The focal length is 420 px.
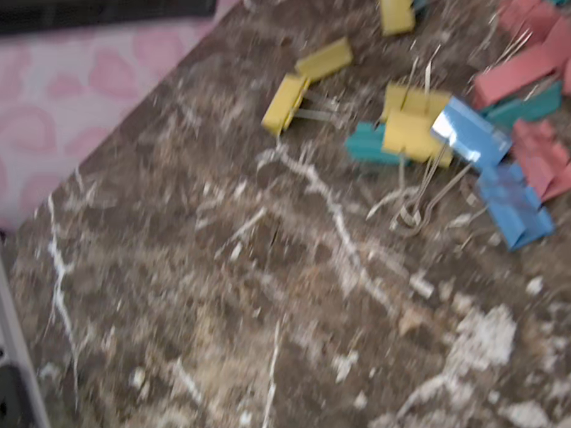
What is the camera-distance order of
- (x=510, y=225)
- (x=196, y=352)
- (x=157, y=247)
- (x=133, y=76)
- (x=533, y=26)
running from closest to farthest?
(x=510, y=225), (x=533, y=26), (x=196, y=352), (x=157, y=247), (x=133, y=76)

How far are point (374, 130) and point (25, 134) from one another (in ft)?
1.433

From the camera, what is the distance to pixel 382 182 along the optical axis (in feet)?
1.043

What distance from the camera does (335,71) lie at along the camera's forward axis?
0.405m

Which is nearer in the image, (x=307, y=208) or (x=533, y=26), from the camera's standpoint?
(x=533, y=26)

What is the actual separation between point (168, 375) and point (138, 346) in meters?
0.045

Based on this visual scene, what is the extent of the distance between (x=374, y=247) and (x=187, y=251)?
0.573 feet

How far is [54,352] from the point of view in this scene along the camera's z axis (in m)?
0.412

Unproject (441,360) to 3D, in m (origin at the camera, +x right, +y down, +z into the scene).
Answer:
(0.093, 0.081, 0.234)

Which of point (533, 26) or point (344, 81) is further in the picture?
point (344, 81)

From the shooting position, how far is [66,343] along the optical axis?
16.07 inches

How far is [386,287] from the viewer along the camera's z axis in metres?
0.275

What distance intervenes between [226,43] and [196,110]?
92mm

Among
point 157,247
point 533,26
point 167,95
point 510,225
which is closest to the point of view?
point 510,225

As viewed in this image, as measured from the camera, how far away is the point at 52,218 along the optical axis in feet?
1.714

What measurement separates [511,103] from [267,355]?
9.23 inches

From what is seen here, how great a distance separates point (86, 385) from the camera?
1.219 feet

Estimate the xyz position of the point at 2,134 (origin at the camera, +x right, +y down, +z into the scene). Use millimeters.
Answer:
(-315, -82, 551)

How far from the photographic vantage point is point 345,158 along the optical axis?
0.348m

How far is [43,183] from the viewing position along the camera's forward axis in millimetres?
593

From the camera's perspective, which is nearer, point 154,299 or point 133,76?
point 154,299

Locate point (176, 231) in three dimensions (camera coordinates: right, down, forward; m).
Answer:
(-0.095, 0.016, 0.407)

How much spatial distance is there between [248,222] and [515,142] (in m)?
0.216
